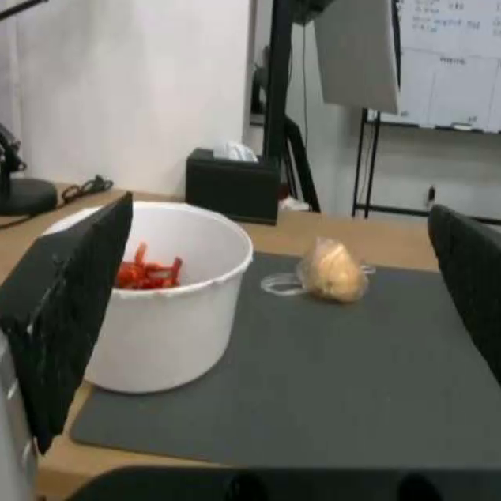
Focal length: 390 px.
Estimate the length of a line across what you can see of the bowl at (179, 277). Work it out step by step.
Physical size ≈ 20.7 cm
Edges: (147, 391), (199, 209)
Apparent size = sqrt((199 - 147)^2 + (391 - 209)^2) = 189 px
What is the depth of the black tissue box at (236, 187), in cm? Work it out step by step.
Physical size ≈ 19.0 cm
Edges: (186, 177), (277, 195)
Apparent size = sqrt((277 - 186)^2 + (195 - 177)^2) = 93 px
Depth = focal length * physical size / apparent size = 390 * 19.0 / 93 = 79.7 cm
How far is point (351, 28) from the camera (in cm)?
186.3
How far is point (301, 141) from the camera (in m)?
2.187
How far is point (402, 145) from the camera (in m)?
3.114
